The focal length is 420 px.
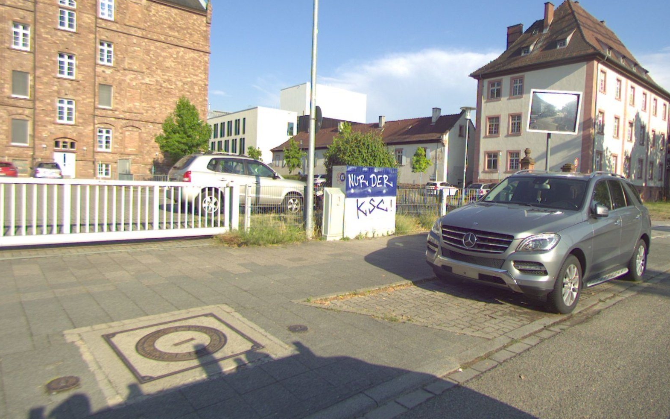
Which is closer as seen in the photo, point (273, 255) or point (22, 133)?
point (273, 255)

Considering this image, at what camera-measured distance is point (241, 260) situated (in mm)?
6930

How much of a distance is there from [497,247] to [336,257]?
10.1ft

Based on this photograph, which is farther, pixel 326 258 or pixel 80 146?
pixel 80 146

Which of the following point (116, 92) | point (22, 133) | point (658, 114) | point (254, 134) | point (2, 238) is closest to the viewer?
point (2, 238)

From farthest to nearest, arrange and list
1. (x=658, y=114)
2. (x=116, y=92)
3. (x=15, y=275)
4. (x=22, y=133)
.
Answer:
(x=658, y=114)
(x=116, y=92)
(x=22, y=133)
(x=15, y=275)

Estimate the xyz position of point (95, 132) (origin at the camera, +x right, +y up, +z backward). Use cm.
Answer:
(-2158, 675, -3906)

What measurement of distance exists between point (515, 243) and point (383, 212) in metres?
5.50

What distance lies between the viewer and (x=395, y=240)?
31.6ft

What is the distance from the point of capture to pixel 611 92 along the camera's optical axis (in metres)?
34.6

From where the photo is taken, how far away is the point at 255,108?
78.9 m

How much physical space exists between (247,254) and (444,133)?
39.6 m

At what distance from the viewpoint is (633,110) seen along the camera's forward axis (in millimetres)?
38258

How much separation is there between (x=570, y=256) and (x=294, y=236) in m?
5.34

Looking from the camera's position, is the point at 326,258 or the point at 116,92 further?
the point at 116,92

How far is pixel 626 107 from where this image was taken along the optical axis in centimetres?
3709

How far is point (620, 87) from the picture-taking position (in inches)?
1432

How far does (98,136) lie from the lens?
40.4 m

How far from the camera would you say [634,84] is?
124ft

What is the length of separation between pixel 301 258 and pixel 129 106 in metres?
39.4

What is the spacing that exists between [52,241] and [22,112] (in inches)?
1447

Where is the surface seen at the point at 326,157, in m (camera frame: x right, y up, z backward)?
(-0.29, 1.73, -14.58)

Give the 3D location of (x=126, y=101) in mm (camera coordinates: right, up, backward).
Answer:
(-19458, 9794, -40243)
